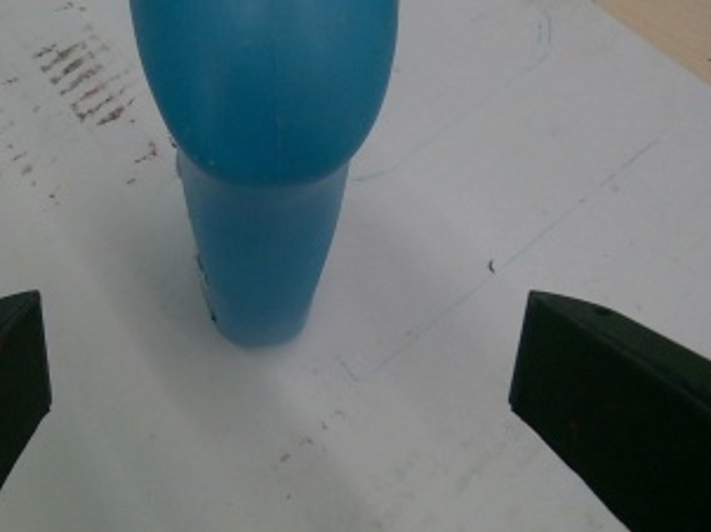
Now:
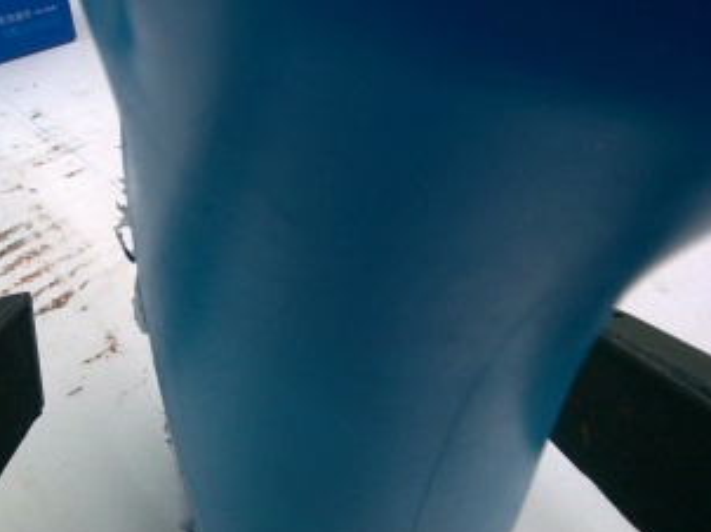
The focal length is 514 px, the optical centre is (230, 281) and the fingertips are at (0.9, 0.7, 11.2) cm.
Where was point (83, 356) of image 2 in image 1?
[134, 157]
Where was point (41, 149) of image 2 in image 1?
out of view
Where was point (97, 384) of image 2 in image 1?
[145, 178]
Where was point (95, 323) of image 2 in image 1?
[141, 133]
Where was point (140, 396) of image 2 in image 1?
[172, 187]
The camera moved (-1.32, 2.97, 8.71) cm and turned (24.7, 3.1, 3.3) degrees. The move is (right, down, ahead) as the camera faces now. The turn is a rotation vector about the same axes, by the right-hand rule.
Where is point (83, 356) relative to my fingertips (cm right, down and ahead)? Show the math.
In image 1: (134, 157)
Lens distortion: small
Without the rotation = (134, 157) rotated by (-24.7, -3.1, -3.3) degrees = (105, 389)
Shift in y = 389 - 356 = 33 px
Pixels from centre = 389 - 281 = 108 px
Depth = (focal length · move down - pixels from centre · move ahead) / shift = (514 · 2.97 - 108 · 8.71) / 33 = (1526.58 - 940.68) / 33 = 585.9 / 33 = 17.8 cm
Right of the camera = (x - centre x) · depth / focal length = (83 - 230) · 17.8 / 514 = -5.1 cm
Down from the camera = (y - centre y) · depth / focal length = (356 - 281) · 17.8 / 514 = 2.6 cm
Offset = (right, down, depth) - fingertips = (-5.1, 2.6, 17.8) - (0.9, 0.7, 11.2) = (-6.0, 1.9, 6.6) cm
Between the fingers? no
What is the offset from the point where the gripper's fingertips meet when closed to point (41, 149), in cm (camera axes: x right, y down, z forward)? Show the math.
In image 1: out of view, so can't triangulate
Depth by eye ≈ 29.1 cm
Right of the camera = (x - centre x) · depth / focal length = (41 - 230) · 29.1 / 514 = -10.7 cm
Down from the camera = (y - centre y) · depth / focal length = (149 - 281) · 29.1 / 514 = -7.5 cm
Offset = (right, down, depth) - fingertips = (-10.7, -7.5, 29.1) - (0.9, 0.7, 11.2) = (-11.6, -8.2, 17.9) cm
Between the fingers? no
